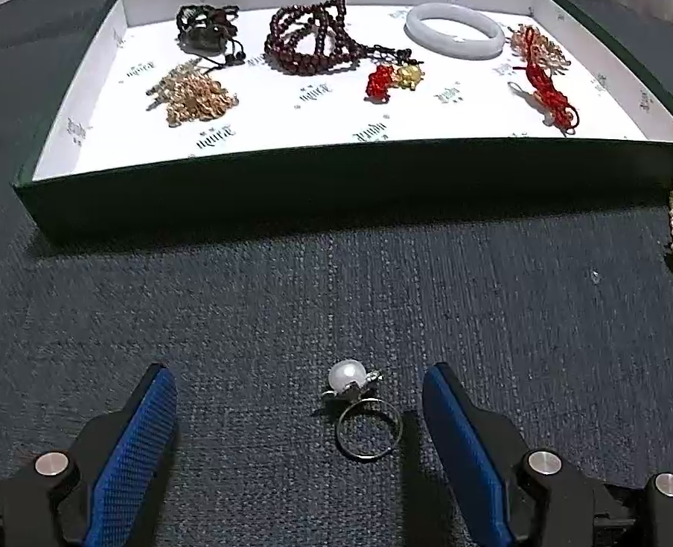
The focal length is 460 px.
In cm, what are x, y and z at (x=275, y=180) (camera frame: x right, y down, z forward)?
(-2.0, -3.1, 15.2)

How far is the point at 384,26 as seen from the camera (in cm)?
27.2

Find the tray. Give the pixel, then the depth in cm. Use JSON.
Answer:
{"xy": [374, 193], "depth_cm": 16.7}

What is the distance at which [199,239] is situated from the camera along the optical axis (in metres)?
0.163

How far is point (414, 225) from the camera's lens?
174mm

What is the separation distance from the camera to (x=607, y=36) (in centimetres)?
23.9

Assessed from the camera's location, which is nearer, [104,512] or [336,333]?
[104,512]

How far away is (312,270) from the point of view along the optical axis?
160 mm

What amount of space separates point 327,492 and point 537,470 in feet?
0.209

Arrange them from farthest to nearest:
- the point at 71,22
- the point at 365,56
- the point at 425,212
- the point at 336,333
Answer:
the point at 71,22 > the point at 365,56 > the point at 425,212 > the point at 336,333

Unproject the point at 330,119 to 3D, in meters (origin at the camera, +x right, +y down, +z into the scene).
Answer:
(-0.002, -0.072, 0.207)

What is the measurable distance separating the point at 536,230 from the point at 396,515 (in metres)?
0.124

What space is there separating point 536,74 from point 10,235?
0.276 meters

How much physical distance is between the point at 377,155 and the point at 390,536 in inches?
4.66

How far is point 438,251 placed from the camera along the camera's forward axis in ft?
0.549

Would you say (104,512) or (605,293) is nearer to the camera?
(104,512)

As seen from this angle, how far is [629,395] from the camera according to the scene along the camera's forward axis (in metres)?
0.137

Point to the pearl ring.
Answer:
[359, 409]

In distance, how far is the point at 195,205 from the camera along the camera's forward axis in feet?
0.512
